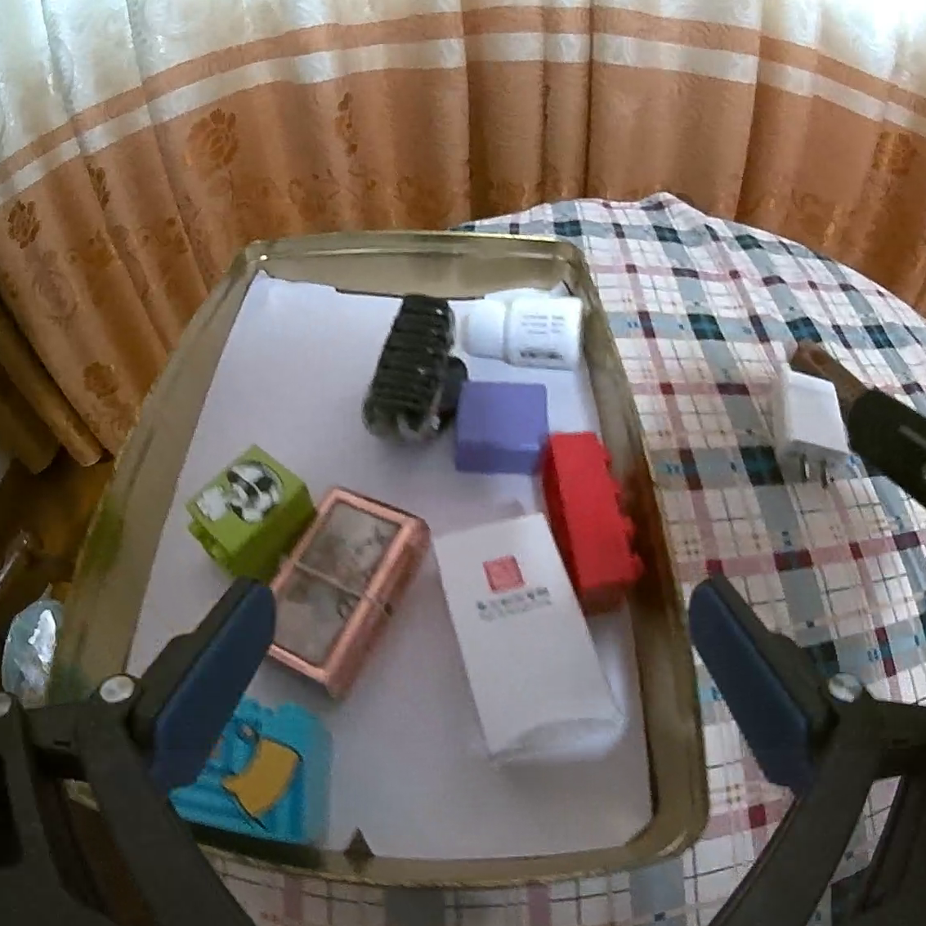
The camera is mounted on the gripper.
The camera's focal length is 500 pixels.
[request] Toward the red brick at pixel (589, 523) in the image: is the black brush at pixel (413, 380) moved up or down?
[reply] Down
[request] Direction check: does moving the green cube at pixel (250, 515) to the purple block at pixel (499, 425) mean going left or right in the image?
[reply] Right
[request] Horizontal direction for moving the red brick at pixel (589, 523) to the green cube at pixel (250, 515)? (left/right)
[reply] Left
